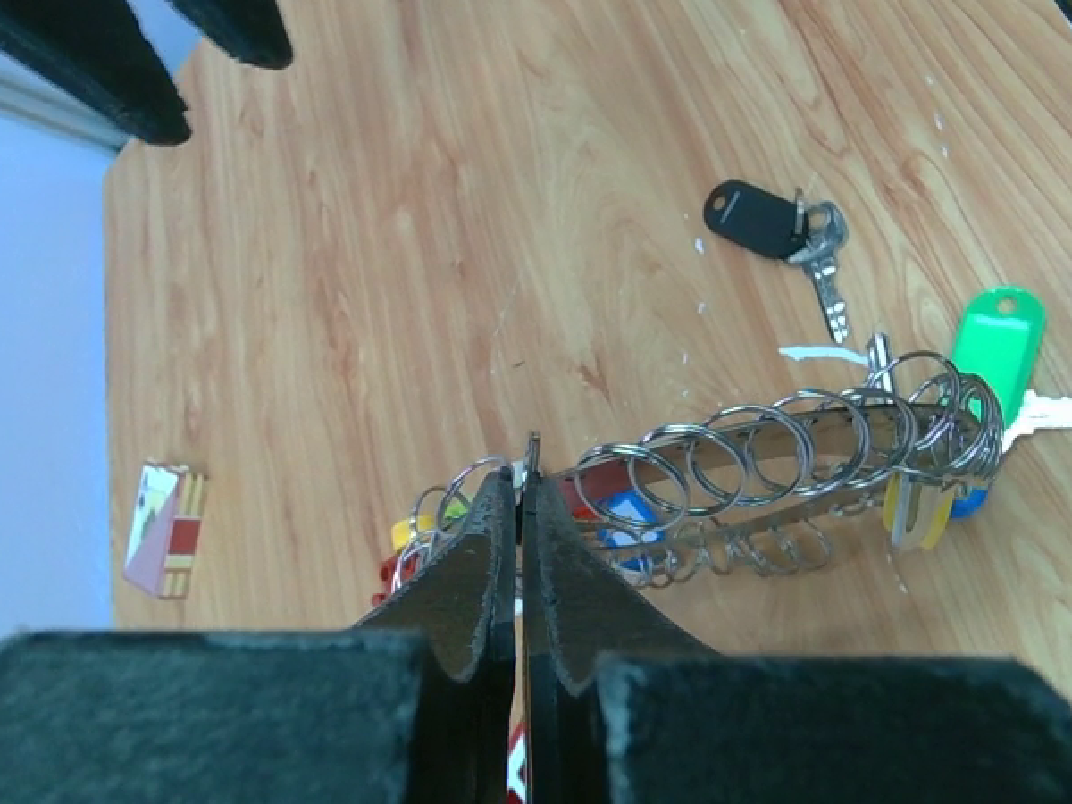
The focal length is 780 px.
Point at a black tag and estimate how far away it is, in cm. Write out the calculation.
Location: (754, 218)
Endpoints: (745, 248), (766, 192)
Size in pixels = sqrt((766 - 745)^2 + (248 - 192)^2) = 60 px
Real size ≈ 2.2 cm
Distance = focal length * real size / size in pixels = 780 * 2.2 / 60 = 28.6 cm
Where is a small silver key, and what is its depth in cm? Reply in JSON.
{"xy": [813, 258], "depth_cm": 28.1}
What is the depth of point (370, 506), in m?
0.428
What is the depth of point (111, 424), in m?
0.688
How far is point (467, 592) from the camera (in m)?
0.090
